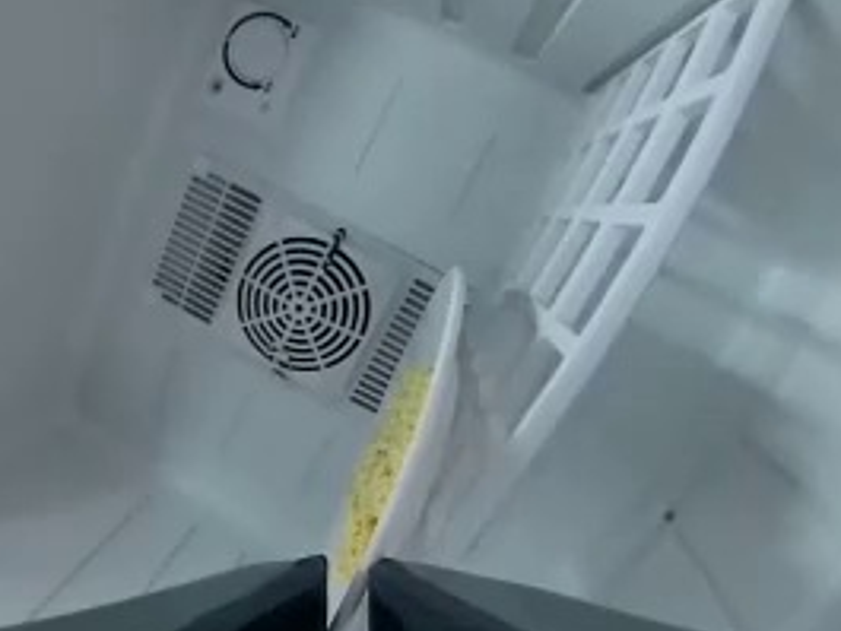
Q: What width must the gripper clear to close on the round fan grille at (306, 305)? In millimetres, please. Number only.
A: 82
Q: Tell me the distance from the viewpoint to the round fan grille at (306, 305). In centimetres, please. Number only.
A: 28.3
